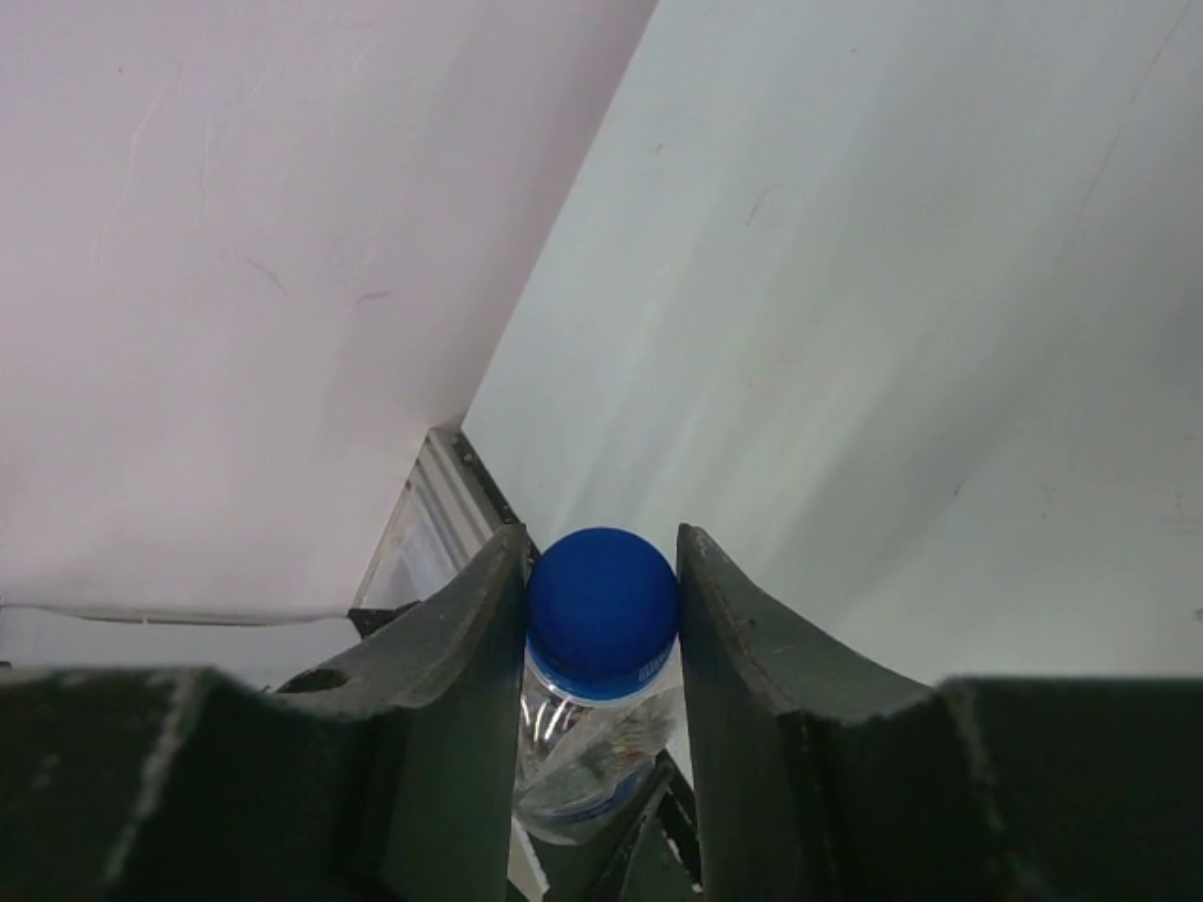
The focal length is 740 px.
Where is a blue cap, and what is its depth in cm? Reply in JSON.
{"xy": [604, 587], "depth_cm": 13.3}
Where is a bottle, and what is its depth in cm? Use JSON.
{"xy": [604, 696], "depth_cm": 13.0}
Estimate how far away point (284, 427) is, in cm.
74.6
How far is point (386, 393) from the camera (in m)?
0.780
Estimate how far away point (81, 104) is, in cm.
54.3
